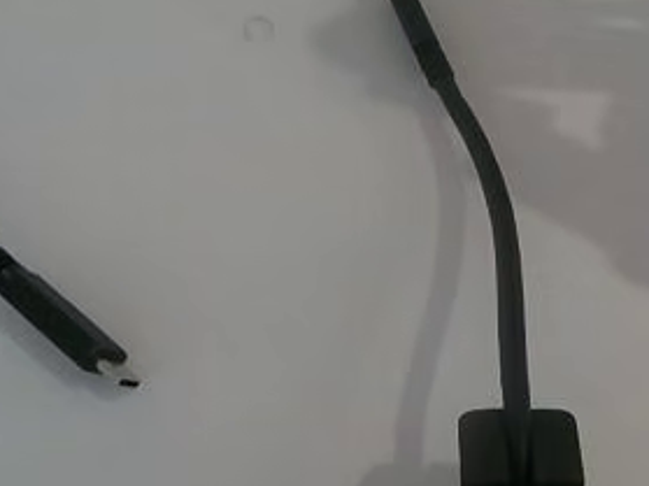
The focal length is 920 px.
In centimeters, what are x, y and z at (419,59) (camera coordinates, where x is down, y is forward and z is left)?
(-4.4, 22.7, -2.4)

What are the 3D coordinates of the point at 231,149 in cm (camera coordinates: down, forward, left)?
(-2.1, 21.9, 2.0)

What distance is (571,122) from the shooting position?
0.747 feet

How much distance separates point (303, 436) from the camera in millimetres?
183

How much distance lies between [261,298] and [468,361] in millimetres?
46

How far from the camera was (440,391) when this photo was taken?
187 mm

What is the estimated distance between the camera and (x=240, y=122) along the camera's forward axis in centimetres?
22.4

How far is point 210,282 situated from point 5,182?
0.163ft

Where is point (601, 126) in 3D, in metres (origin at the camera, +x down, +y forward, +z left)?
(-0.030, 0.227, -0.070)

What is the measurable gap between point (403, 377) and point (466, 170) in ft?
0.186

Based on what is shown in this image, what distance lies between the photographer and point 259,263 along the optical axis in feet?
0.665

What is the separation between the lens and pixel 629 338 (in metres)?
0.194

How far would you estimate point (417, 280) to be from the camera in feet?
0.661

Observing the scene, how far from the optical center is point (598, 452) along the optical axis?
179 mm

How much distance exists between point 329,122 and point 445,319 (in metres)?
0.059

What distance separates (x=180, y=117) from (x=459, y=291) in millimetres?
77

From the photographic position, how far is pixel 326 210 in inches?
8.30

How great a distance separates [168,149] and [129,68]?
0.026 m
